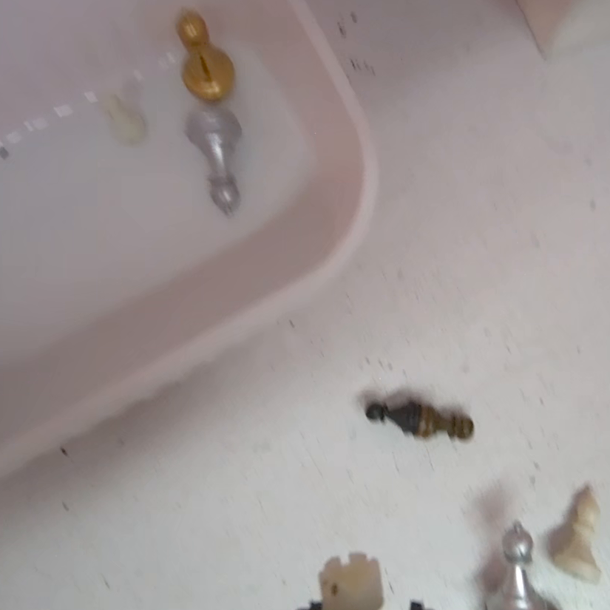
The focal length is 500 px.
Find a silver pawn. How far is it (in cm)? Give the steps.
Position in the image: (212, 127)
Edges: (204, 106), (239, 196)
Size in pixels = √((239 − 204)² + (196 − 106)²) = 97 px
Actual size ≈ 4.5 cm
Distance from the camera = focal length × actual size ÷ size in pixels = 500 × 4.5 ÷ 97 = 23.2 cm
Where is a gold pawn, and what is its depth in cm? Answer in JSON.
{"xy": [207, 75], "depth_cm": 24.1}
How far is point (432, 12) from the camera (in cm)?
26.4
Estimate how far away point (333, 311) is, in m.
0.242
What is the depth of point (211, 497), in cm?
22.9
